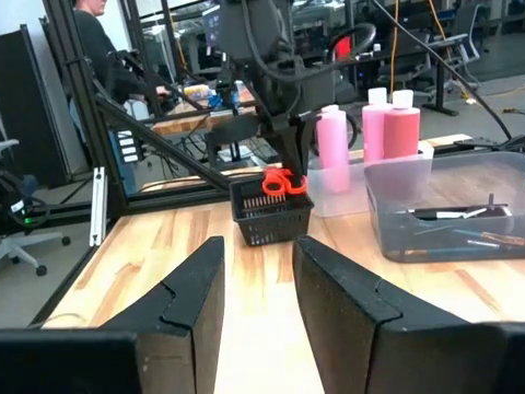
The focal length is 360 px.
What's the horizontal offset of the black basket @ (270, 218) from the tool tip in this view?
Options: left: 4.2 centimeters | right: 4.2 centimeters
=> right: 4.2 centimeters
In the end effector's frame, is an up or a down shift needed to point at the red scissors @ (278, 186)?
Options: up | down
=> down
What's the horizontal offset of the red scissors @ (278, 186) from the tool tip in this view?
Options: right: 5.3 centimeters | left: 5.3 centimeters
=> right: 5.3 centimeters
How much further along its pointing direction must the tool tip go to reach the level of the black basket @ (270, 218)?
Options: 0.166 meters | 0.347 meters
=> 0.347 meters
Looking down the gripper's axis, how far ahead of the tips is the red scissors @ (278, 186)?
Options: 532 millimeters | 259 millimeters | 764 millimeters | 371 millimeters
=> 371 millimeters
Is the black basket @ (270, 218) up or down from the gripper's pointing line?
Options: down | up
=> down
